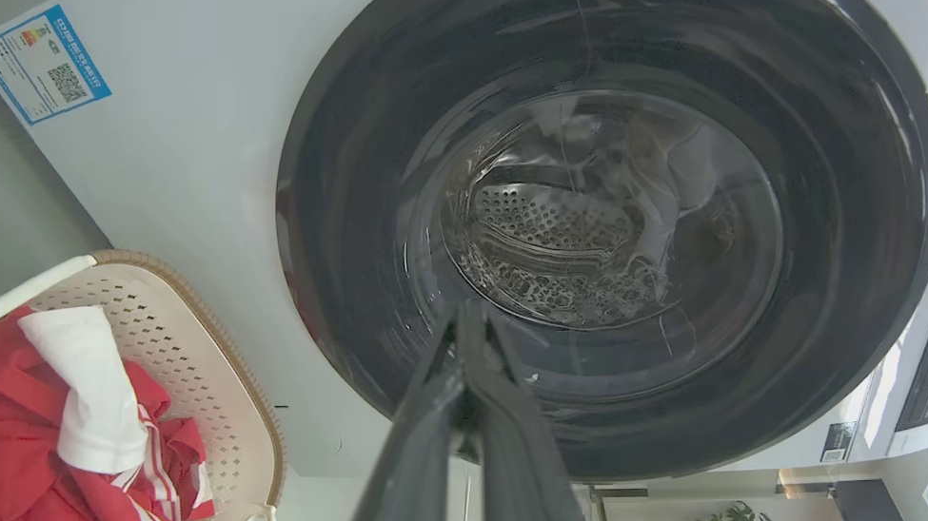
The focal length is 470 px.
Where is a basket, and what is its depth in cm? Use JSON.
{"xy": [170, 337], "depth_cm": 42.4}
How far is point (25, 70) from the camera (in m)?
0.365
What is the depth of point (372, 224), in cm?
38.0
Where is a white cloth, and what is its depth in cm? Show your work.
Pixel: (103, 434)
Endpoints: (62, 309), (112, 474)
Size in the image = √((112 − 62)² + (474 − 309)²) = 172 px
Real size ≈ 13.6 cm
Distance from the camera = focal length × real size / size in the image = 470 × 13.6 / 172 = 37.2 cm
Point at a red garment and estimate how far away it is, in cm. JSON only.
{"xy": [27, 517], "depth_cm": 32.8}
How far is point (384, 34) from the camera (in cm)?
29.1
